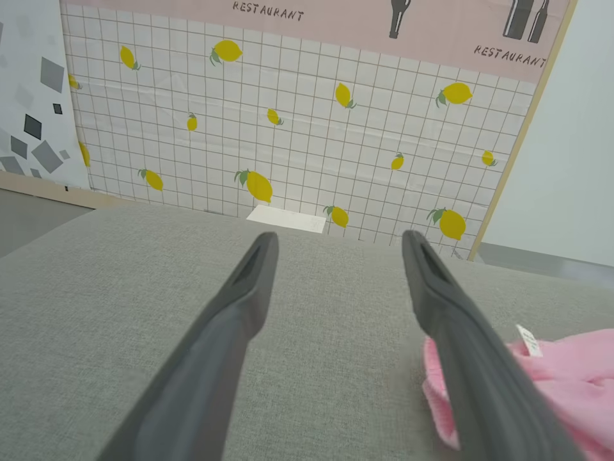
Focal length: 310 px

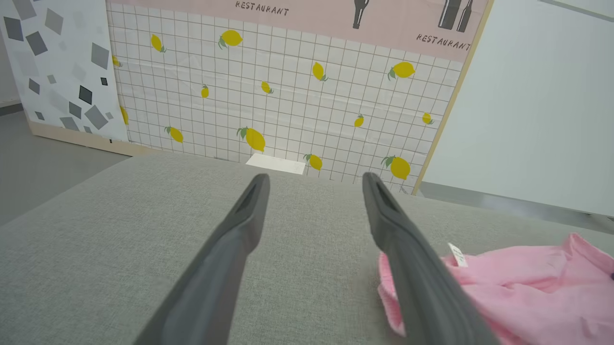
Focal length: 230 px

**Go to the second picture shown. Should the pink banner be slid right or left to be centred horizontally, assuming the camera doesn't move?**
left

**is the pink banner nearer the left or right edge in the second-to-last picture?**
right

